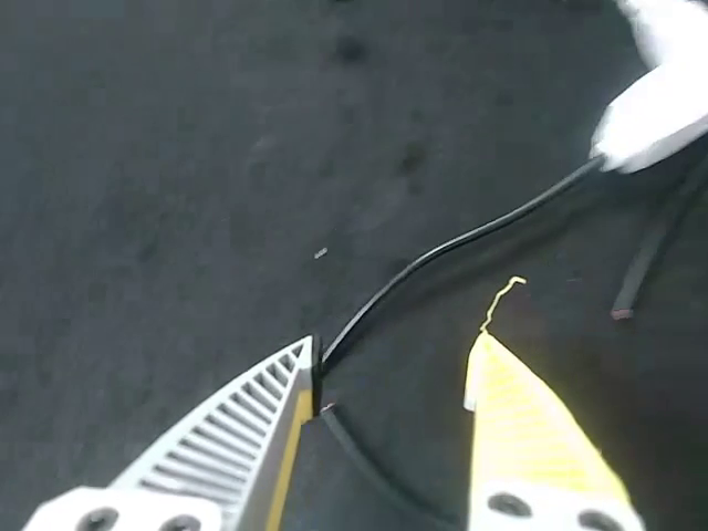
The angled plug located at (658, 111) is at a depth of 16 centimetres.
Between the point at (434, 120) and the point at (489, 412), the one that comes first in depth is the point at (489, 412).
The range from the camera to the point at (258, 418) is 10 centimetres.
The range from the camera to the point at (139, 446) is 18 centimetres.
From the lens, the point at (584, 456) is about 8 centimetres away.
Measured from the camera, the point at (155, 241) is 20 centimetres away.
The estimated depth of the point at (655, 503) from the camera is 15 centimetres.
